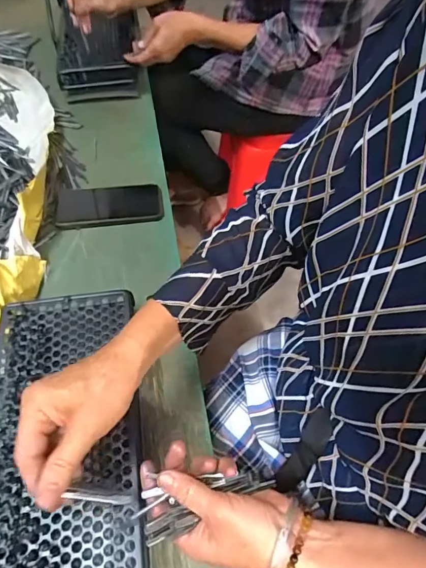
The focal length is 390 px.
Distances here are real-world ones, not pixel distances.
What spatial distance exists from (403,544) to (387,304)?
180 millimetres

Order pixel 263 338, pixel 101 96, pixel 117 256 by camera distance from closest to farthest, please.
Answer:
pixel 263 338, pixel 117 256, pixel 101 96

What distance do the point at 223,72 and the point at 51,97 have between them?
386 mm

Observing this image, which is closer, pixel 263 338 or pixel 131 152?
pixel 263 338

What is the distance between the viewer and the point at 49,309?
0.446 m

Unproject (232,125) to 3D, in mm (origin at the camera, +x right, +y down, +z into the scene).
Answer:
(48, -405, 1011)

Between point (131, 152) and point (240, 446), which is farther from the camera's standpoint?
point (131, 152)

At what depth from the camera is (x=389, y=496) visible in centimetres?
31.0

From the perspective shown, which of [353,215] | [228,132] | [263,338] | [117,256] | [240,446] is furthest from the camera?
[228,132]

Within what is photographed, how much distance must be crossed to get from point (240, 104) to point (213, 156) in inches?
6.86

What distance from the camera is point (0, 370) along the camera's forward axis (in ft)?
1.318

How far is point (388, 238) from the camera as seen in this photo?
0.279 metres

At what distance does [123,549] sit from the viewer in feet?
1.028

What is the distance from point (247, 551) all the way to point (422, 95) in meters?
0.318

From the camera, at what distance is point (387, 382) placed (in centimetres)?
28.6

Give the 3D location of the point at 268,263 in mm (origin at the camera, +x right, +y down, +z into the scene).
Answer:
(56, -20, 395)

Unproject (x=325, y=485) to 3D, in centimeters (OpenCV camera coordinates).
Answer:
(11.7, 20.9, 39.8)

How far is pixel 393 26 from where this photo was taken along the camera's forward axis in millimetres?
253

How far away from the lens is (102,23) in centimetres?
75.2

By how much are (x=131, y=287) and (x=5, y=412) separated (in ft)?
0.847

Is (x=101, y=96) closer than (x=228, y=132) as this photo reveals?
Yes

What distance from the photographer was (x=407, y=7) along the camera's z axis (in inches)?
9.67

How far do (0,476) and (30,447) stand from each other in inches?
3.95
